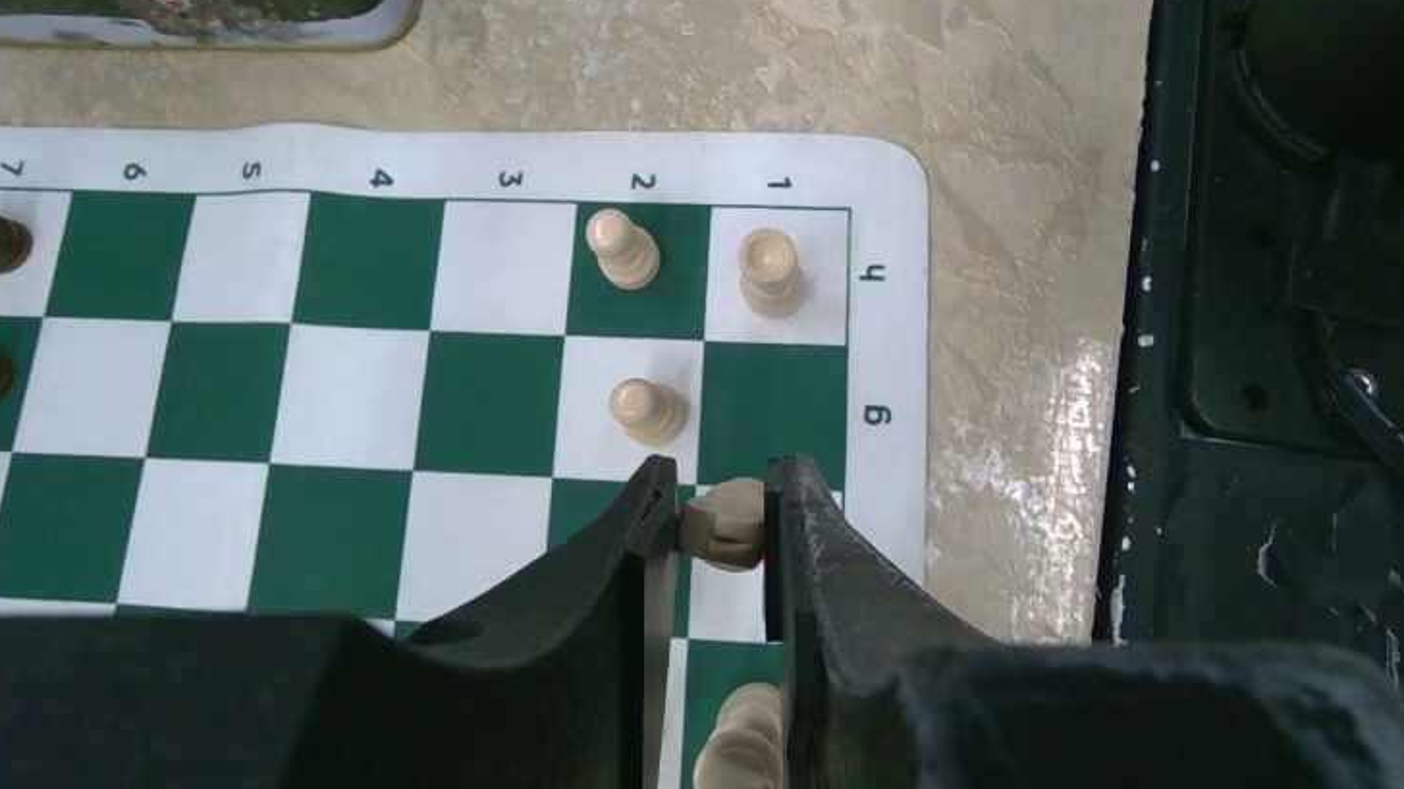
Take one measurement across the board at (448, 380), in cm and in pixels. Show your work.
Real size ≈ 24.4 cm
Endpoints: (18, 380), (924, 380)
Apparent size = 924 - 18 = 906 px
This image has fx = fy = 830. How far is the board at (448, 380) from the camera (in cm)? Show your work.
Distance = focal length * real size / apparent size = 830 * 24.4 / 906 = 22.4 cm
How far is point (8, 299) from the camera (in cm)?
22.7
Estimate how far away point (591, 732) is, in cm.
8.0
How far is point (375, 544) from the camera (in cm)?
20.9
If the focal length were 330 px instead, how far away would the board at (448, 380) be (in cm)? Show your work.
Distance = focal length * real size / apparent size = 330 * 24.4 / 906 = 8.9 cm
